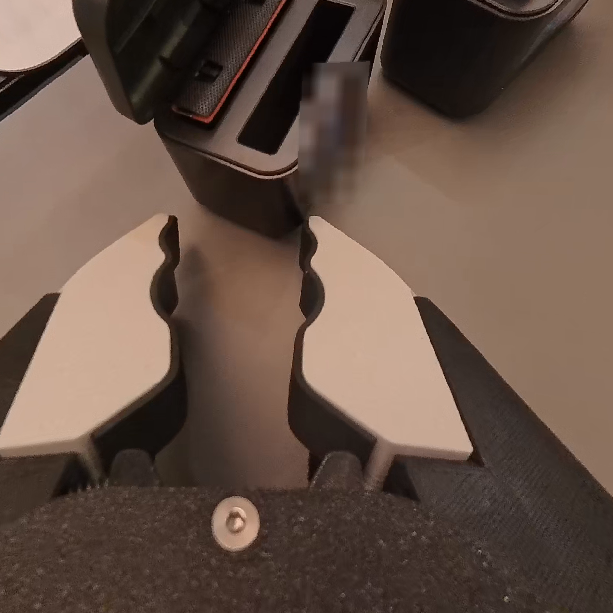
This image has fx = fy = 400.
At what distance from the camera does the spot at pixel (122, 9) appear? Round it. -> ~7 centimeters
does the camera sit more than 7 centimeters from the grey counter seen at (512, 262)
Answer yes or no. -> yes
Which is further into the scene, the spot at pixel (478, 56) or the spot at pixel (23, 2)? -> the spot at pixel (23, 2)
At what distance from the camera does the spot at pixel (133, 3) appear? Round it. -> ~7 centimeters
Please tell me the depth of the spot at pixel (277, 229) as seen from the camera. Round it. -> ~14 centimeters
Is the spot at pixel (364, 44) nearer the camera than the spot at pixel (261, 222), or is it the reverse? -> the spot at pixel (364, 44)
